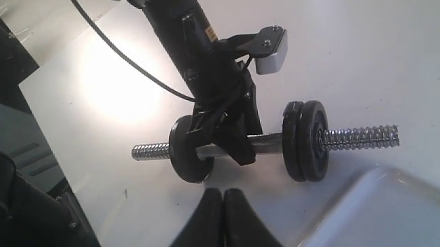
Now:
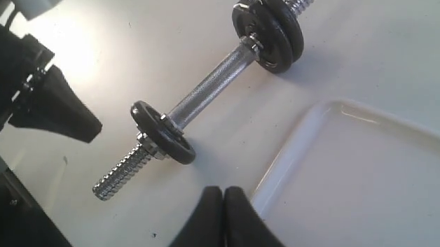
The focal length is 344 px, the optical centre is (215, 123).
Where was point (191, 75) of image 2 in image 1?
hidden
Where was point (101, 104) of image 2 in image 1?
hidden
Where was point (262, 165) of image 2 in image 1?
[320, 238]
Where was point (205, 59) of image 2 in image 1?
[272, 123]
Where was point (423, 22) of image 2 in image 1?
out of view
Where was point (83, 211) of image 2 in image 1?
out of view
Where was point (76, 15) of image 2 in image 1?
[156, 62]
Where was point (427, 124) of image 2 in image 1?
out of view
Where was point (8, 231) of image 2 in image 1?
out of view
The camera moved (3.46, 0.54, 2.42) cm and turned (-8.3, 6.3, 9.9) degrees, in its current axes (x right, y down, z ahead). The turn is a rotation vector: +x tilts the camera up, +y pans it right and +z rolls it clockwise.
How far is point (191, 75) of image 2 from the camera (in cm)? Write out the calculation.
Same point in image 1: hidden, so can't triangulate
Depth by eye ≈ 48.1 cm
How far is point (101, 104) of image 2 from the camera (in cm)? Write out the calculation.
Same point in image 1: hidden, so can't triangulate
Depth by eye ≈ 52.9 cm
